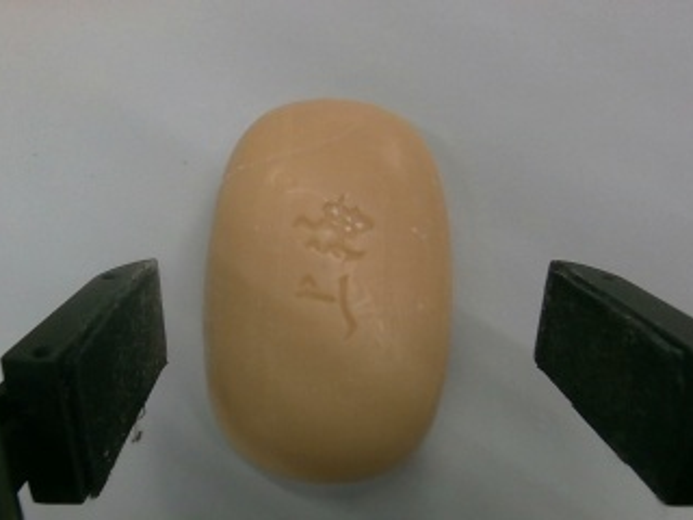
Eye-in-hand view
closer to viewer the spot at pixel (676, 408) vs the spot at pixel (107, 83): spot at pixel (676, 408)
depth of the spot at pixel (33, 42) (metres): 0.134
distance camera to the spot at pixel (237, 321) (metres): 0.099
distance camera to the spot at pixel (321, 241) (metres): 0.101
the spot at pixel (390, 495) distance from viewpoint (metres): 0.116
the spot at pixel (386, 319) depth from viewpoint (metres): 0.101
